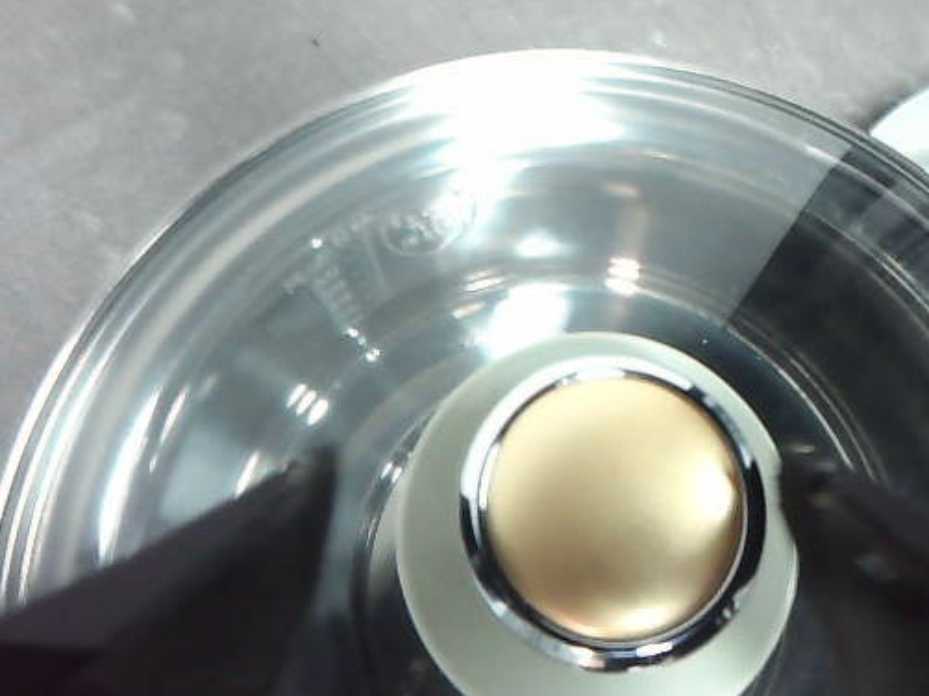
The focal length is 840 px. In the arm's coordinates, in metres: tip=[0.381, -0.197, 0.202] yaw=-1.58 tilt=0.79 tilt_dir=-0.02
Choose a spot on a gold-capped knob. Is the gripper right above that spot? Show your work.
Gold-capped knob: at (607, 502)
Where the gripper would land: (561, 468)
Gap right in the image ≈ 0.007 m
Gap up in the image ≈ -0.006 m
Image right, in the arm's axes = (cos(yaw), sin(yaw)) = (cos(-1.58), sin(-1.58)) = (-0.009, -1.000)
Image up, in the arm's axes = (-sin(yaw), cos(yaw)) = (1.000, -0.009)
Move = gap right · image right + gap up · image up = 0.007 · (-0.009, -1.000) + (-0.006) · (1.000, -0.009) = (-0.006, -0.007) m
Target = tip + move = (0.381, -0.197) + (-0.006, -0.007) = (0.375, -0.204) m
Length of the move = √((-0.006)² + (-0.007)²) = 0.009 m
Lined up (within 0.02 m)? 0.009 < 0.02, so yes
